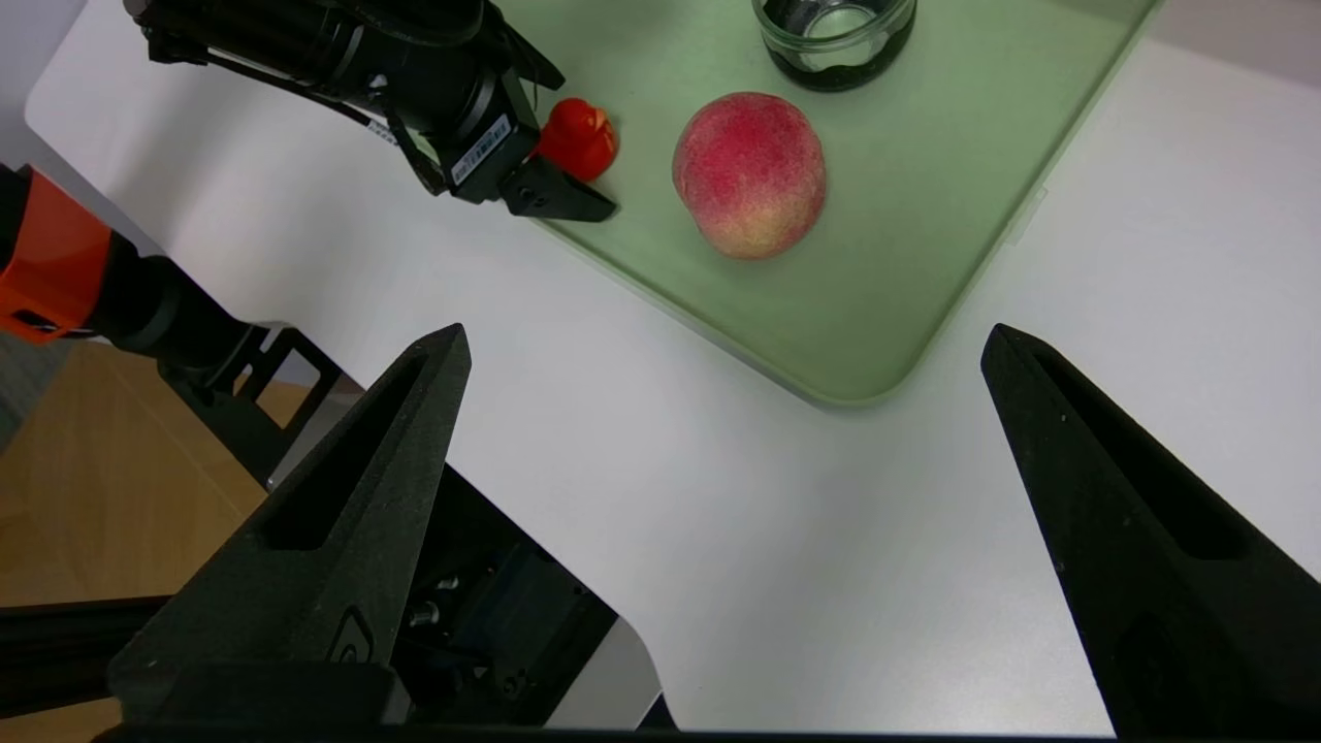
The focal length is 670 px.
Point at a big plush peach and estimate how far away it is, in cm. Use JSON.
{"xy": [749, 166], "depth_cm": 28.6}
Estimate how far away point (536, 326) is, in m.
0.384
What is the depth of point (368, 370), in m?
0.418
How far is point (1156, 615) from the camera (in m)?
0.070
